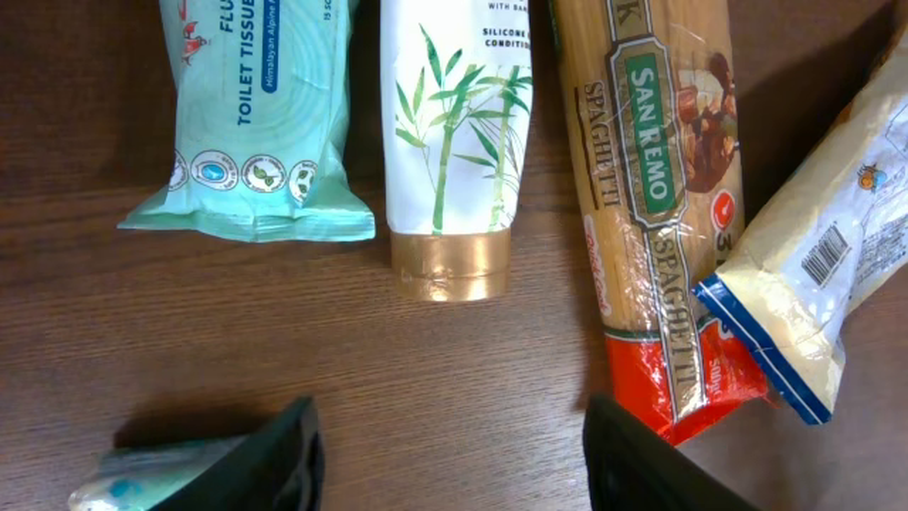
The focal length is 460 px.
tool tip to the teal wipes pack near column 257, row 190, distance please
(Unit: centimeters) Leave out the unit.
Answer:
10.5
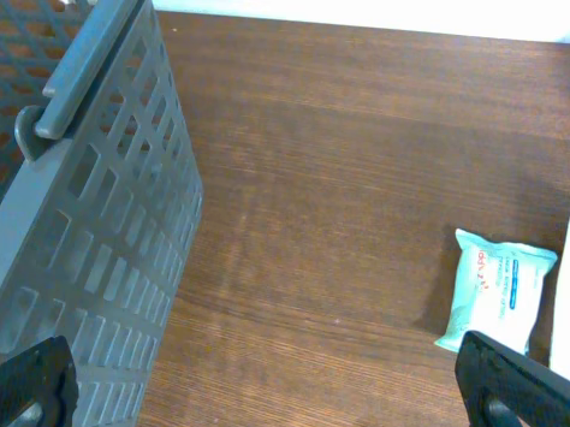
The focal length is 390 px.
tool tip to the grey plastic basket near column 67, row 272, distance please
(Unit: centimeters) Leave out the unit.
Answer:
13.6
